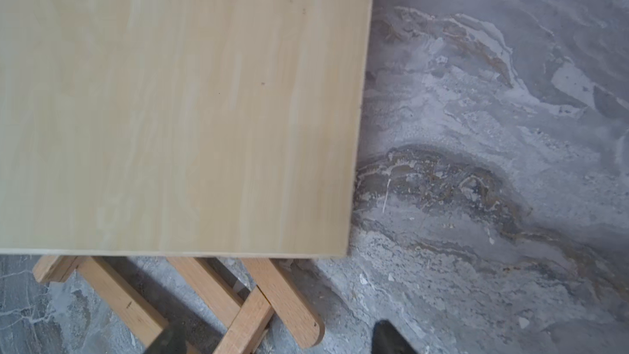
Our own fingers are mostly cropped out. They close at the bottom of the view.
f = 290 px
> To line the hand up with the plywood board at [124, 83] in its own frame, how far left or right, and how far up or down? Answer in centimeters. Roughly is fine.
9 left / 6 up
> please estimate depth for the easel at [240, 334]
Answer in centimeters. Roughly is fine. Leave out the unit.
20
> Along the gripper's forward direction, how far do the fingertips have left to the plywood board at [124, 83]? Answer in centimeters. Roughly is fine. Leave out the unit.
10
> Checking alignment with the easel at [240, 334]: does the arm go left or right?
left
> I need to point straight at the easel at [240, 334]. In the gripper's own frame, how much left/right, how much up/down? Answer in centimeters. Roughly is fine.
3 left / 10 down
